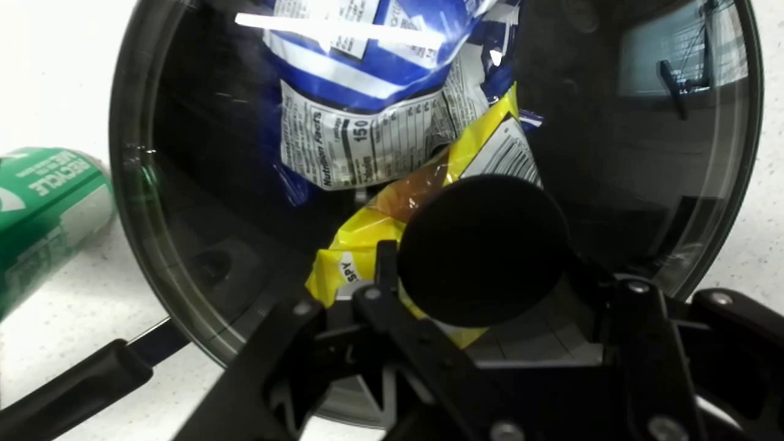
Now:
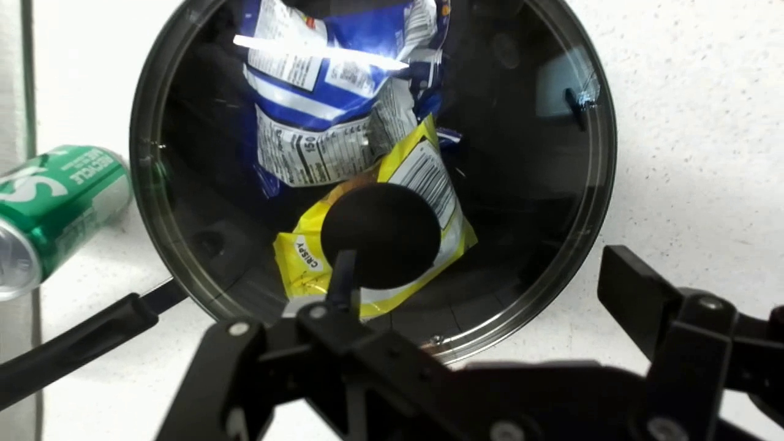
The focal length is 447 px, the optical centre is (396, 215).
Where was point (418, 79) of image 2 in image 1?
[489, 45]
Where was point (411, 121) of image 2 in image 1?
[482, 100]
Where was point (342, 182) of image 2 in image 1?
[393, 181]
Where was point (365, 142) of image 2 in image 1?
[429, 127]
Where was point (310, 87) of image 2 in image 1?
[359, 53]
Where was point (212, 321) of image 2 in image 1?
[216, 365]
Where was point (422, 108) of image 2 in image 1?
[489, 86]
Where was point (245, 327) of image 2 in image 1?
on the gripper
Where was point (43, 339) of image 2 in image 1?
[4, 400]
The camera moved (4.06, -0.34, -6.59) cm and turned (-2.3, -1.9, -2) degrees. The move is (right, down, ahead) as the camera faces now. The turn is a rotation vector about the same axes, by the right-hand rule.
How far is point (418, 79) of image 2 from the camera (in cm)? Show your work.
In image 1: (489, 45)
Lens distortion: small
Corrected for the turn = (489, 45) rotated by (2.3, 1.9, 2) degrees = (513, 26)
Disparity in x = 513 - 418 = 95 px
Pixels from centre = 513 - 396 = 117 px
Depth = (focal length * move right - pixels from centre * move ahead) / disparity = (447 * 4.06 - 117 * (-6.59)) / 95 = (1814.82 - (-771.03)) / 95 = 2585.85 / 95 = 27.2 cm
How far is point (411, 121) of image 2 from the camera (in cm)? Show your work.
In image 1: (482, 100)
Lens distortion: small
Corrected for the turn = (482, 100) rotated by (2.3, 1.9, 2) degrees = (503, 83)
Disparity in x = 503 - 411 = 92 px
Pixels from centre = 503 - 396 = 107 px
Depth = (focal length * move right - pixels from centre * move ahead) / disparity = (447 * 4.06 - 107 * (-6.59)) / 92 = (1814.82 - (-705.13)) / 92 = 2519.95 / 92 = 27.4 cm
